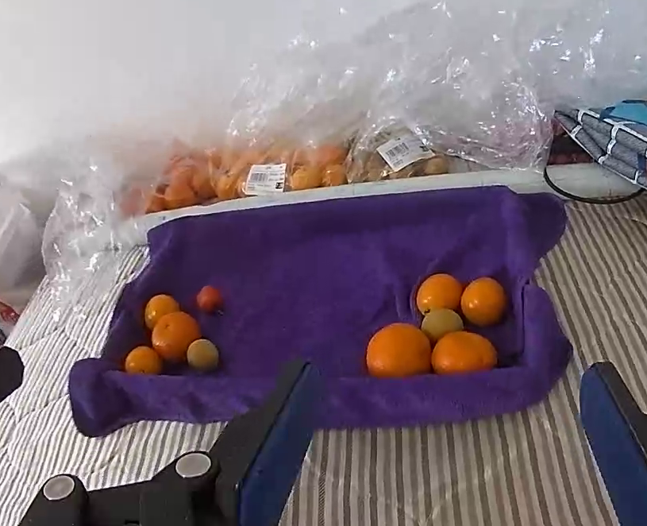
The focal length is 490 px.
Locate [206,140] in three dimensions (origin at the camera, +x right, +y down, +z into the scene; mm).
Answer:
(-164, -160, 636)

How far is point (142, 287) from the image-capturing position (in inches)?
16.88

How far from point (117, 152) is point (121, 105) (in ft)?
0.23

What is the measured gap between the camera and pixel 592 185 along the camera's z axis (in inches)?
15.79

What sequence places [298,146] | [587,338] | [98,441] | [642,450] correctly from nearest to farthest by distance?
[642,450] < [587,338] < [98,441] < [298,146]

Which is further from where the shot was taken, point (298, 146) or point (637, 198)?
point (298, 146)

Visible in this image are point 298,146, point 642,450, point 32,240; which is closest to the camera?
point 642,450

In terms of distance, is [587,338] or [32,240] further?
[32,240]

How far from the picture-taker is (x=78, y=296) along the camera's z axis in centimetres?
51.9

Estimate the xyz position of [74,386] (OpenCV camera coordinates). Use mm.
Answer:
(-206, 97, 350)

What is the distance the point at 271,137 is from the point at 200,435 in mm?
364

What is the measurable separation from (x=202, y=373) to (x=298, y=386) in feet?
0.95

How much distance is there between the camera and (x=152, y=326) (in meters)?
0.41

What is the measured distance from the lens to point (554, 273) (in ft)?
1.18

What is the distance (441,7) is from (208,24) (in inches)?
11.34

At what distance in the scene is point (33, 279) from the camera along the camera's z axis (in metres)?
0.67

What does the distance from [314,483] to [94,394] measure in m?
0.19

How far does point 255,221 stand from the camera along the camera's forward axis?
478mm

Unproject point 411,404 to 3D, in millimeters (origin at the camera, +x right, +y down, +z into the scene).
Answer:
(50, 85, 282)

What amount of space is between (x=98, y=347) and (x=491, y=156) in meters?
0.42

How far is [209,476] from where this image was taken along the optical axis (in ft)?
0.26

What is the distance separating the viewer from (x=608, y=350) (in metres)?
0.29

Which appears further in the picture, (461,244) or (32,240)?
(32,240)
